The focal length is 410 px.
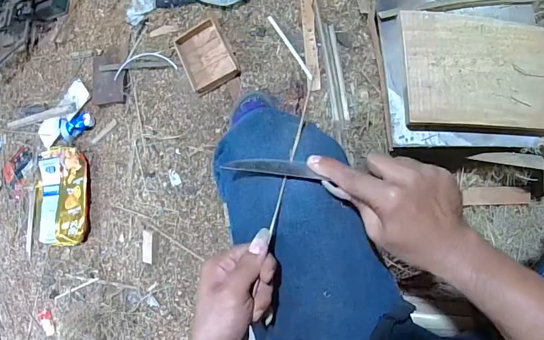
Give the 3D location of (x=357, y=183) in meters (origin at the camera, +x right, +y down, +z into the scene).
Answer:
(0.076, 0.011, 0.361)

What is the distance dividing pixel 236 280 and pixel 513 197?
2.204 ft

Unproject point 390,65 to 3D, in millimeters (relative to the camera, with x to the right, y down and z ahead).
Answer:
(198, -184, 662)

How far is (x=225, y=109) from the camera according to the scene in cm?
96.5

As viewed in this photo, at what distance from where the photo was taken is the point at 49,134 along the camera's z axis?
3.523 feet

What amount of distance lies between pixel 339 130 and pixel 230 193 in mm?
515

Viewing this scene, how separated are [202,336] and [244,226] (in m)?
0.124

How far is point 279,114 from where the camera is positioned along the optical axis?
16.59 inches

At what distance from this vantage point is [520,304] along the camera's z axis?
29.4 centimetres

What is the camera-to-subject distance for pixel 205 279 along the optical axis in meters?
0.357

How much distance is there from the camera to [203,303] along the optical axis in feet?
1.136

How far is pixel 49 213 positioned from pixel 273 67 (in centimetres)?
74.9

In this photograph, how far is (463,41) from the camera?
0.603m

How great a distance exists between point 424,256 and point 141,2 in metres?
0.968

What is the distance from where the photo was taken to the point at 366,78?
2.853 ft

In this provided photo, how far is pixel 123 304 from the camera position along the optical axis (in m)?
0.979

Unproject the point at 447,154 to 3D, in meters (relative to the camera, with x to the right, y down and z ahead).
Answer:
(0.337, -0.039, 0.740)
